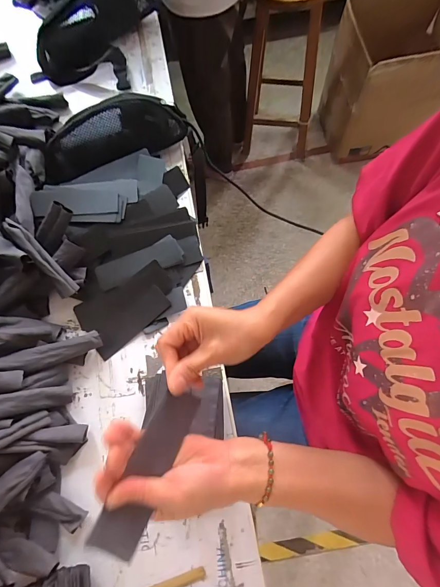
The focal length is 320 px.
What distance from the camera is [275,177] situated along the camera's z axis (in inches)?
62.79

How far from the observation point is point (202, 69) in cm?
113.9

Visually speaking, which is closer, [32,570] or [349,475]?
[349,475]

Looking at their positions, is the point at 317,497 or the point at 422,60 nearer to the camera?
the point at 317,497

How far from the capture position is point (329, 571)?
1.008m

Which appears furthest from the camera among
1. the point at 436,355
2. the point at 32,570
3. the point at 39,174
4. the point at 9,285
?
the point at 39,174

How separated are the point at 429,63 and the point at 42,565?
168.7cm

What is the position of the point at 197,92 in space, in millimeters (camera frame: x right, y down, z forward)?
(-81, -710, 1244)

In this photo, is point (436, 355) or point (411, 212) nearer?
point (436, 355)

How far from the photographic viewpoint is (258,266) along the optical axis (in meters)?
1.417

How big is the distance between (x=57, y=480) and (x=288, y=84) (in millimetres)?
1739

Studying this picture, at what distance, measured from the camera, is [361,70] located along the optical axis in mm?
1421

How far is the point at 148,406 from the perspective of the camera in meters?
0.485

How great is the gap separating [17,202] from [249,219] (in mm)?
1095

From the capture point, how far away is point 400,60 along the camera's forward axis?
1.165 metres

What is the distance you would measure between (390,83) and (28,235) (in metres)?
1.317

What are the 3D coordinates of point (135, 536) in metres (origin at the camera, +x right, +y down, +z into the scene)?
(-0.074, 0.212, 0.260)

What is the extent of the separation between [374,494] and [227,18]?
3.949ft

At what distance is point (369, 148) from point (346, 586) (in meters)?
1.698

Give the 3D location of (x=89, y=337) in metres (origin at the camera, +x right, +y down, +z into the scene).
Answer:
(-0.212, 0.074, 0.518)

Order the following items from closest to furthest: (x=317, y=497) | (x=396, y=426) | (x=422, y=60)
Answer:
(x=396, y=426)
(x=317, y=497)
(x=422, y=60)

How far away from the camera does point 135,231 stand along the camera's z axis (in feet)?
1.887

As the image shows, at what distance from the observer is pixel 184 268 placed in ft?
1.903
